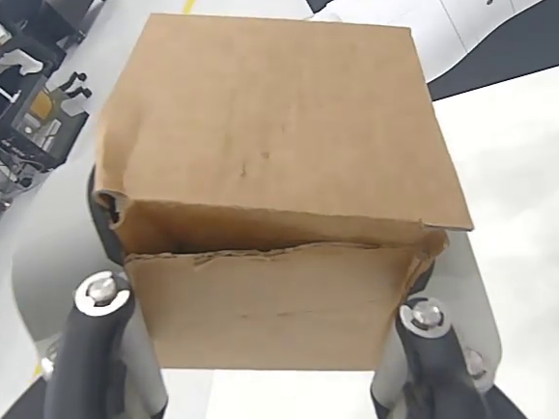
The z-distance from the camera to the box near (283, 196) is 3.9 inches.
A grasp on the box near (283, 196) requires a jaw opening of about 3.1 inches.
